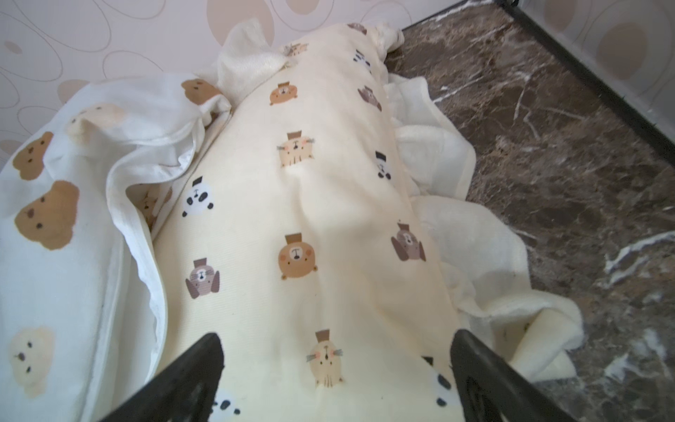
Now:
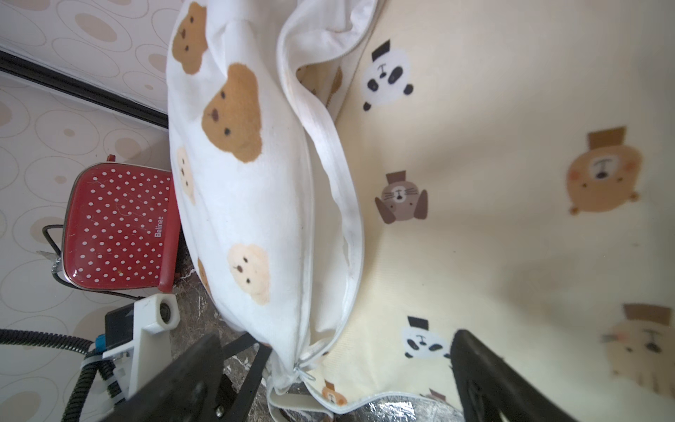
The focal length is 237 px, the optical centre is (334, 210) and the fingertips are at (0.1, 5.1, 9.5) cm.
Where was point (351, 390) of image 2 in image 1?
out of view
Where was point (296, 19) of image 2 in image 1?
[129, 158]
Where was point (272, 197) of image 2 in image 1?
[73, 280]
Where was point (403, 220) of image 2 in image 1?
[203, 295]
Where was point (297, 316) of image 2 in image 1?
[79, 407]
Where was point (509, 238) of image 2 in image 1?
[259, 299]
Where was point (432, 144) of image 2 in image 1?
[222, 240]
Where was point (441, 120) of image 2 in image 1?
[226, 225]
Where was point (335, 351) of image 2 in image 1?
out of view
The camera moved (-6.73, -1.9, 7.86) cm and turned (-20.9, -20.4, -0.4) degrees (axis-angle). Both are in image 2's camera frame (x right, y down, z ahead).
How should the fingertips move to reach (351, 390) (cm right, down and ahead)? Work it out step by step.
Same point in image 1: out of view, so can't triangulate
Estimated depth ≈ 19.0 cm
Right of the camera ≈ 1.3 cm
Down from the camera ≈ 13.5 cm
From the fingertips = (right, down, depth) - fingertips = (1.3, 13.5, 19.0) - (0.1, 5.1, 9.5) = (1.2, 8.4, 9.5) cm
Is that point where the fingertips would close? no
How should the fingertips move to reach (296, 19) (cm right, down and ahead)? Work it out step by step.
Same point in image 1: (129, 158)
Lens distortion: small
With the camera's turn undone = (129, 158) rotated by (20.9, 20.4, 0.4) degrees = (229, 77)
Disparity in x = 229 - 296 = -67 px
Pixels from centre = 229 - 334 = -105 px
Depth = (focal length · move right - pixels from centre · move ahead) / disparity = (237 · (-6.73) - (-105) · 7.86) / (-67) = (-1595.01 - (-825.3)) / (-67) = -769.71 / (-67) = 11.5 cm
Right of the camera ≈ -1.9 cm
Down from the camera ≈ -8.6 cm
From the fingertips = (right, down, depth) - fingertips = (-1.9, -8.6, 11.5) - (0.1, 5.1, 9.5) = (-2.0, -13.7, 2.0) cm
Is that point where the fingertips would close? no
